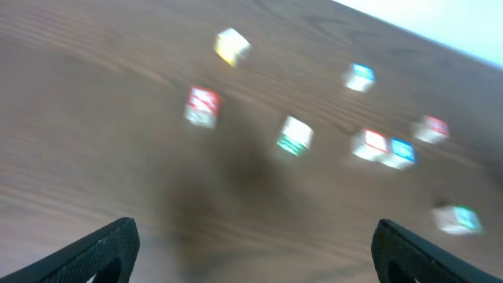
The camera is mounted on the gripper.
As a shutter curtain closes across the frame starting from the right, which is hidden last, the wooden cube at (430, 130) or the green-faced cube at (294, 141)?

the green-faced cube

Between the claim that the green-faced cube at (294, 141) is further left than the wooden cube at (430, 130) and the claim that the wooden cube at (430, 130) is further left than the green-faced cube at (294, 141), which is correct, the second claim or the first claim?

the first claim

